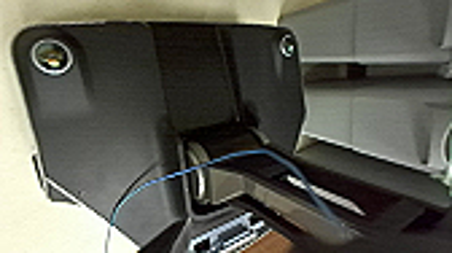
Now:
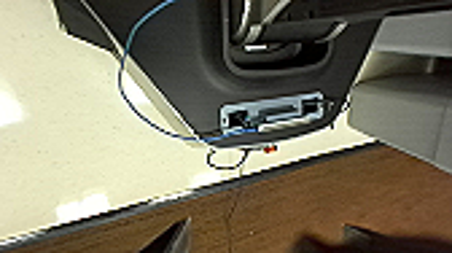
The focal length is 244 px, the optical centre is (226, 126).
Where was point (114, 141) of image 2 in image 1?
out of view
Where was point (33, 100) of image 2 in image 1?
[0, 237]
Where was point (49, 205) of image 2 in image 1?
out of view
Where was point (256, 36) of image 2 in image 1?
[210, 199]
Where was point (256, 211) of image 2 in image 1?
out of view
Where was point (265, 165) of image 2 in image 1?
hidden
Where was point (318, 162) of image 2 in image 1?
hidden
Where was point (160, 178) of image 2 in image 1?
out of view
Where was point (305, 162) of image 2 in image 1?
hidden
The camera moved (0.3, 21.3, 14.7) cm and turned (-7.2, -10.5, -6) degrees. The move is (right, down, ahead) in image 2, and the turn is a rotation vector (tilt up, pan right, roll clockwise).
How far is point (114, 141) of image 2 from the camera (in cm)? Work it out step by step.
Match in image 1: out of view, so can't triangulate
Depth by eye ≈ 71.9 cm
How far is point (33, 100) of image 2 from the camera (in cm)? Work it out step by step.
Match in image 1: (0, 237)
Lens distortion: small
Corrected for the turn = (0, 237) rotated by (7.2, 10.5, 6) degrees = (71, 172)
Shift in y = 172 - 100 = 72 px
Pixels from centre = 172 - 126 = 46 px
Depth = (focal length × move down - pixels from centre × move ahead) / shift = (244 × 21.3 - 46 × 14.7) / 72 = (5197.2 - 676.2) / 72 = 4521 / 72 = 62.8 cm
